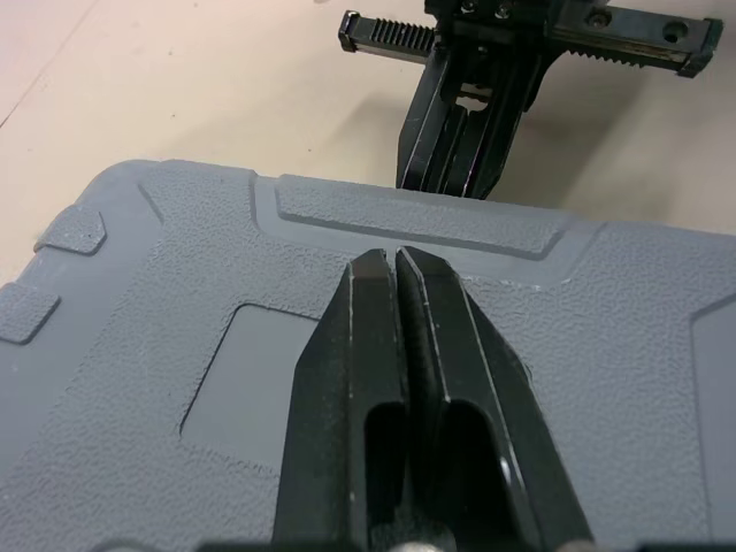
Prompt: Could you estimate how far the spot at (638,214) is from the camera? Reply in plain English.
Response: The spot at (638,214) is at a depth of 5.6 in.

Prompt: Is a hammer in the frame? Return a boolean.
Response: false

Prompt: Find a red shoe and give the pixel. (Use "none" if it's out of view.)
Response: none

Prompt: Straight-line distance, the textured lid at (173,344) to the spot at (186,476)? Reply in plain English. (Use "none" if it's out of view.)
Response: Between the textured lid at (173,344) and the spot at (186,476), the distance is 1.2 in.

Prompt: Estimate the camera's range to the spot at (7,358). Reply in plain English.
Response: The spot at (7,358) is at a depth of 4.1 in.

